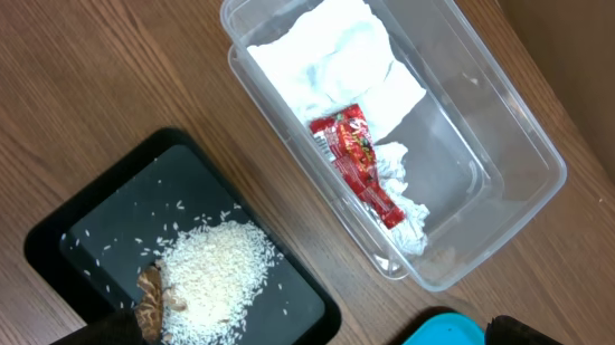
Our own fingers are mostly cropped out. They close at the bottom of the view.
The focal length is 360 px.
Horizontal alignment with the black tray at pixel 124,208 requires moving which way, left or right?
That's left.
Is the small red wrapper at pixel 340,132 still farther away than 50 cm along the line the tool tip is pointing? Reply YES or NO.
NO
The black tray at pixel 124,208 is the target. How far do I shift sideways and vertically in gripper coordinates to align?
To line the gripper up with the black tray at pixel 124,208 in its own frame, it should move 20 cm to the left and 10 cm down.
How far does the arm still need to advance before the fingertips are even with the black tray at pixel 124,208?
26 cm in the pointing direction.
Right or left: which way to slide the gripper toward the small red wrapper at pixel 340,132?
Should be right.
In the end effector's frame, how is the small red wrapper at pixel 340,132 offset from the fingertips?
Go 3 cm to the right, 3 cm down and 30 cm forward.
